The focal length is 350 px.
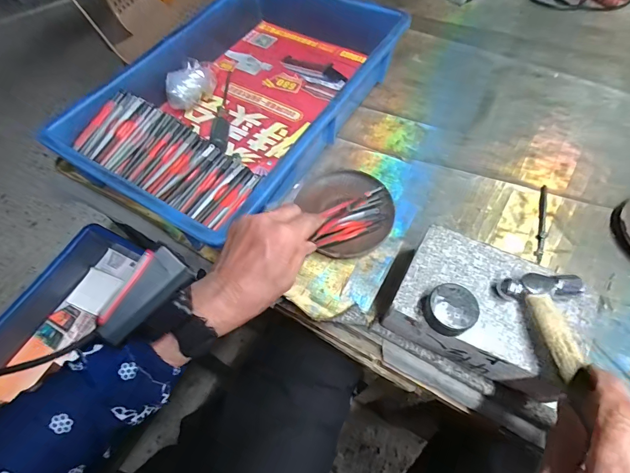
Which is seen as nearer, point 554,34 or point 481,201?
point 481,201

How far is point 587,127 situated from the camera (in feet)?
1.527

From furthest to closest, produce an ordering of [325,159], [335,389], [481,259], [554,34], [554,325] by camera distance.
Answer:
[554,34] → [325,159] → [335,389] → [481,259] → [554,325]

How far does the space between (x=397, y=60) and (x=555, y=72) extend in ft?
0.764

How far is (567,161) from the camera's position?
1.429 ft

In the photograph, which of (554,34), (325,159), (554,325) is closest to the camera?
(554,325)

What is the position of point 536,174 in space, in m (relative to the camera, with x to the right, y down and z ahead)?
(0.269, -0.076, 0.431)

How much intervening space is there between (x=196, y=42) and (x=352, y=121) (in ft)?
0.842

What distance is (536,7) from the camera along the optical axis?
60.4 cm

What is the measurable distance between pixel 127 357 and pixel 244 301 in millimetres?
87

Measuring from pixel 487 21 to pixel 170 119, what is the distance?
555 millimetres

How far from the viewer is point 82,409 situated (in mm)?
228

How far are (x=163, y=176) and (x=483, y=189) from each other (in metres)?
0.385

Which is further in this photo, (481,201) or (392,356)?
(481,201)

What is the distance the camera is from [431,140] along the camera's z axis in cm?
46.7

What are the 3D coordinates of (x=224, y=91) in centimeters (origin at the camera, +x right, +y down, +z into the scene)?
(-13.9, -22.1, 51.9)

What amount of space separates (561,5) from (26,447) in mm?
906

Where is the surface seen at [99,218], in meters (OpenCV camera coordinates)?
(-0.672, -0.056, 1.053)

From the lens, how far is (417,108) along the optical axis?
0.499 meters

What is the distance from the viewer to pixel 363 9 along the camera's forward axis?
0.490m

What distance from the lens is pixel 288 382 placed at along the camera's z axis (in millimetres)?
370

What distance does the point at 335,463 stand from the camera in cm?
76.3

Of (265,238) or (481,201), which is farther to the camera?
(481,201)
